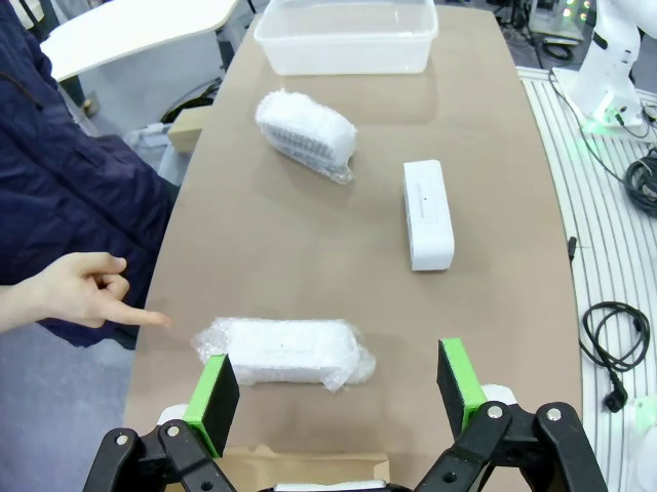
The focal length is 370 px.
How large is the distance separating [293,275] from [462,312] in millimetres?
222

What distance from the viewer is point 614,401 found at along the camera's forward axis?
0.439 meters

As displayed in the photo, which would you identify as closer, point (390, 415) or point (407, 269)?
point (390, 415)

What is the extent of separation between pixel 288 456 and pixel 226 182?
41.0cm

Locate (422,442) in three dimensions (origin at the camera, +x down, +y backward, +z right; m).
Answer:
(0.218, -0.379, 0.103)

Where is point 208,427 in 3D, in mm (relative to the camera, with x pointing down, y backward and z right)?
(57, -106, -39)

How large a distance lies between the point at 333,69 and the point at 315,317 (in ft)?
1.500

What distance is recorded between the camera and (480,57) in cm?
64.2

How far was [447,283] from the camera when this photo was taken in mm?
458

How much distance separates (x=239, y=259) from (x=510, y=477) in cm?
45.0

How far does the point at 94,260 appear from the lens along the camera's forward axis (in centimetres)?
33.7

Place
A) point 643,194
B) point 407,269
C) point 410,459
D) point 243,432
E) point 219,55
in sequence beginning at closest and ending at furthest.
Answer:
point 410,459 → point 243,432 → point 407,269 → point 643,194 → point 219,55

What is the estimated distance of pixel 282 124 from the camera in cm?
50.9

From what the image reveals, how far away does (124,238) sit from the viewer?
577 millimetres

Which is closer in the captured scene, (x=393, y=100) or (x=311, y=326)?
(x=311, y=326)

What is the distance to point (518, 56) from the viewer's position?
185.1 centimetres

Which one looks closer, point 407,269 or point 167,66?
point 407,269

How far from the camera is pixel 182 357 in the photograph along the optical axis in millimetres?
455

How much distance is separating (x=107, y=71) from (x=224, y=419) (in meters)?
3.306

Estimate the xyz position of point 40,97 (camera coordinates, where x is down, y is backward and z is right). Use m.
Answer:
(-0.226, -0.393, -0.428)

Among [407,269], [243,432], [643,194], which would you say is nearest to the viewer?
[243,432]

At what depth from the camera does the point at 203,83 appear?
6.889 ft

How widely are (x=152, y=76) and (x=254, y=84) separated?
214.6cm
